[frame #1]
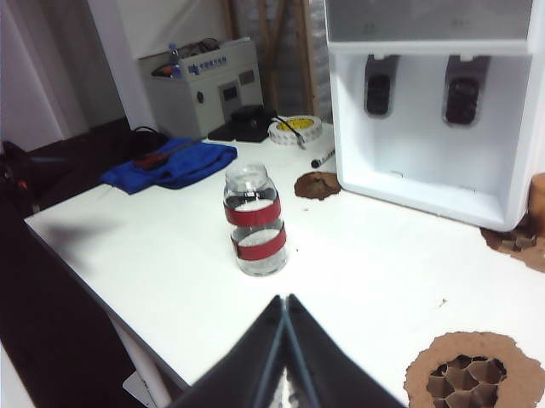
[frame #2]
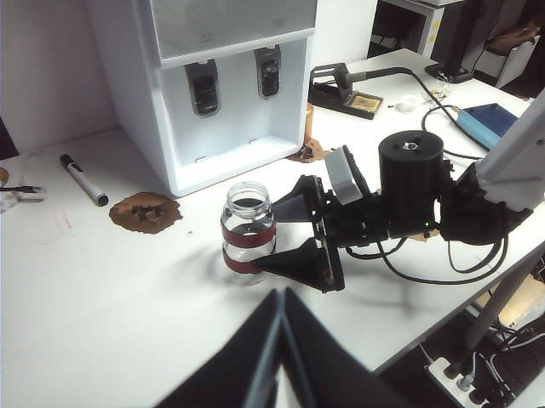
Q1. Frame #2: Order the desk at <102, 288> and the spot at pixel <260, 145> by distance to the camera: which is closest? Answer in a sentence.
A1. The desk at <102, 288> sits closer.

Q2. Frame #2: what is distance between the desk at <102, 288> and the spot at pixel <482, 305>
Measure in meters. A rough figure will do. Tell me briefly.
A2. Somewhere around 1.06 m.

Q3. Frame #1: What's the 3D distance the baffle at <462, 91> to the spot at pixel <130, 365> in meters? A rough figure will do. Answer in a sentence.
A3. That's roughly 1.32 m.

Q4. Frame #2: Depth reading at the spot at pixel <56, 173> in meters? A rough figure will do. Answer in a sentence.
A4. It's 0.65 m away.

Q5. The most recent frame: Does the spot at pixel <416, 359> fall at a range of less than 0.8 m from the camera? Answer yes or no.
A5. No.

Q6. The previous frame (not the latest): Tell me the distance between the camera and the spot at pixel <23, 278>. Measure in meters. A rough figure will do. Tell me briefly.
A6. Maybe 1.87 m.

